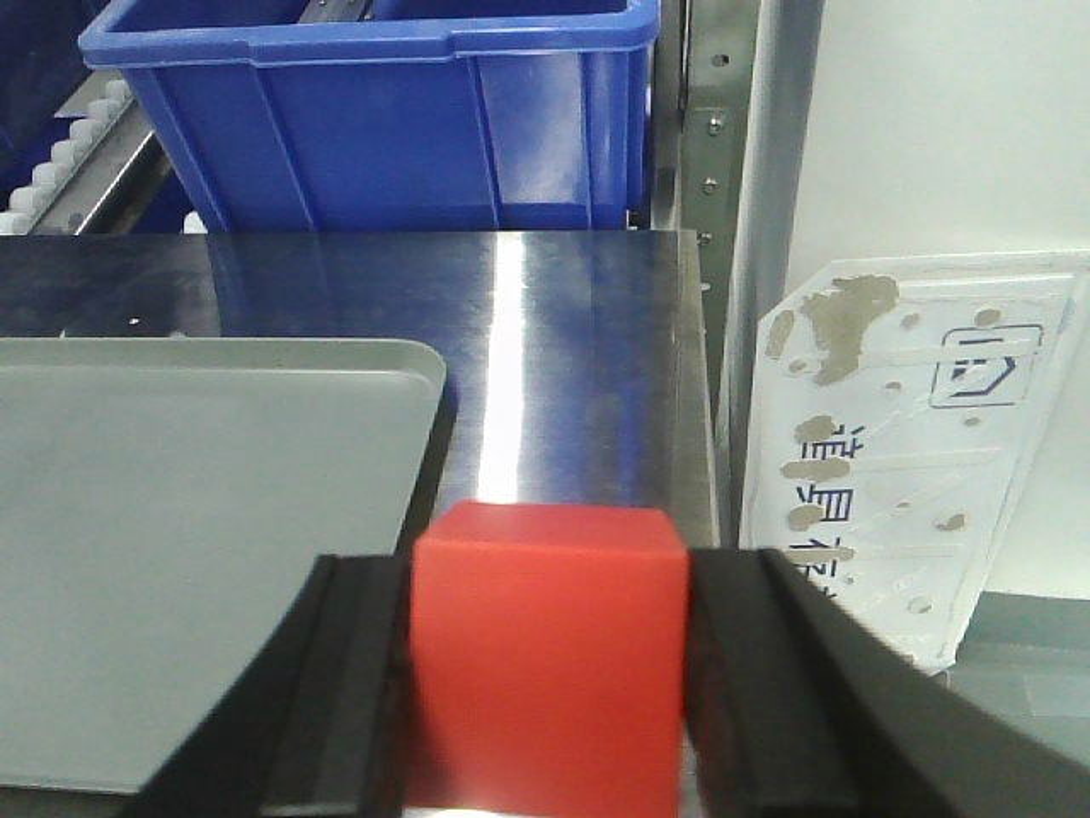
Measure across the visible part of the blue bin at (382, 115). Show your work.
True size ≈ 31.2 cm
Edge pixels: (150, 115), (644, 115)
Apparent size = 644 - 150 = 494 px
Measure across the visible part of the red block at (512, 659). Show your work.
True size ≈ 3.1 cm
Edge pixels: (412, 657), (681, 665)
Apparent size = sqrt((681 - 412)^2 + (665 - 657)^2) = 269 px
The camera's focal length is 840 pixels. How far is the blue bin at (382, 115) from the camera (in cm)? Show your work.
Depth = focal length * true size / apparent size = 840 * 31.2 / 494 = 53.1 cm
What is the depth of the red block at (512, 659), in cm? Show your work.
Depth = focal length * true size / apparent size = 840 * 3.1 / 269 = 9.7 cm
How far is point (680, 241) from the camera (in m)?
0.557
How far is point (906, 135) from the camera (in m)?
0.703
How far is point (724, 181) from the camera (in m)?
0.696
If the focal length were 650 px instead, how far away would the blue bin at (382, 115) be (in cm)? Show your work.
Depth = focal length * true size / apparent size = 650 * 31.2 / 494 = 41.1 cm
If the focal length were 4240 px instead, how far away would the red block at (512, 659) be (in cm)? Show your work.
Depth = focal length * true size / apparent size = 4240 * 3.1 / 269 = 48.9 cm
